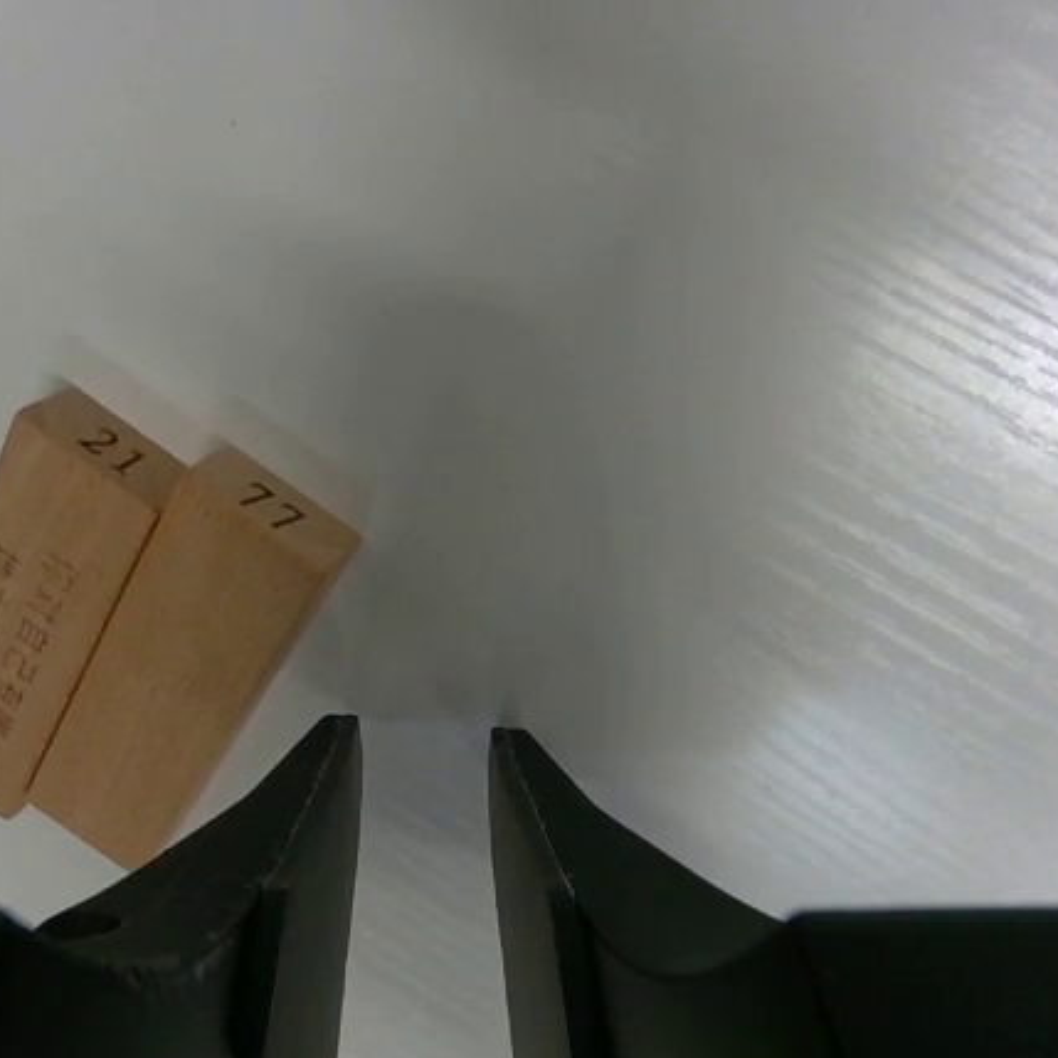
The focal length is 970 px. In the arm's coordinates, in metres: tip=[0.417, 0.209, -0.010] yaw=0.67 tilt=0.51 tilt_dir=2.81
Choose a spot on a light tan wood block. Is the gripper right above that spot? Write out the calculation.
Light tan wood block: at (80, 487)
Going straight down, the gripper lands at: (426, 727)
Error right in the image ~ -0.047 m
Error up in the image ~ 0.039 m
Image right, in the arm's axes = (cos(yaw), sin(yaw)) = (cos(0.67), sin(0.67)) = (0.784, 0.621)
Image up, in the arm's axes = (-sin(yaw), cos(yaw)) = (-0.621, 0.784)
Move = error right * image right + error up * image up = -0.047 * (0.784, 0.621) + 0.039 * (-0.621, 0.784) = (-0.061, 0.001) m
Target = tip + move = (0.417, 0.209) + (-0.061, 0.001) = (0.356, 0.210) m
Length of the move = sqrt((-0.061)**2 + 0.001**2) = 0.061 m
Lined up (within 0.02 m)? 0.061 >= 0.02, so no
